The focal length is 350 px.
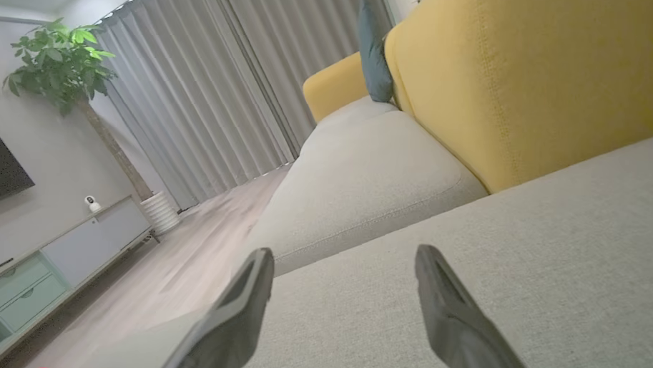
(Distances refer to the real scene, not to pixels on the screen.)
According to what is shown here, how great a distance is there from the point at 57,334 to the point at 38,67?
2.172 meters

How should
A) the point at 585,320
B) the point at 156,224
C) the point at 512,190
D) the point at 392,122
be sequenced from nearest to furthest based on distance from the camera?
the point at 585,320 → the point at 512,190 → the point at 392,122 → the point at 156,224

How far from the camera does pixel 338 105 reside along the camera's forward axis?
2.900m

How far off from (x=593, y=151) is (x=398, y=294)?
0.423m

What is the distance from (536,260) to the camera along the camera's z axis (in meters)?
0.288

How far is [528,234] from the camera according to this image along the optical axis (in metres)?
0.328

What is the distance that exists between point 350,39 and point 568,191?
351.2 centimetres

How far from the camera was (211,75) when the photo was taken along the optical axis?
381.0 cm

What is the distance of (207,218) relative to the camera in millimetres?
3201

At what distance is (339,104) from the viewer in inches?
113.99

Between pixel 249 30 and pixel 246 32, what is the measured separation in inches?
1.37

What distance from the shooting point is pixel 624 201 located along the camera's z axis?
31.3 cm

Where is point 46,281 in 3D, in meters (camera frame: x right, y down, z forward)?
(-1.720, 0.595, 2.119)

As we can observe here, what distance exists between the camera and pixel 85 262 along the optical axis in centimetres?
240.5

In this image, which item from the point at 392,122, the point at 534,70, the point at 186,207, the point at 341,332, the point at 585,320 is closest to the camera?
the point at 585,320

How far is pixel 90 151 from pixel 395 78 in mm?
3012

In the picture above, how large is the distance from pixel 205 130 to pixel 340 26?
1766 mm

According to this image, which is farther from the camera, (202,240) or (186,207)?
(186,207)

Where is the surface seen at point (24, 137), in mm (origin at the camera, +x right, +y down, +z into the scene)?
(-2372, -367, 2848)

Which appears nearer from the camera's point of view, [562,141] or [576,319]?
[576,319]

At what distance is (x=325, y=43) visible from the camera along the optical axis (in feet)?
11.919

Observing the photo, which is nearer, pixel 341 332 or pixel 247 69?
pixel 341 332

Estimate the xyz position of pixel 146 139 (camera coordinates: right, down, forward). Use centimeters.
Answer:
(-200.1, -48.7, 406.0)
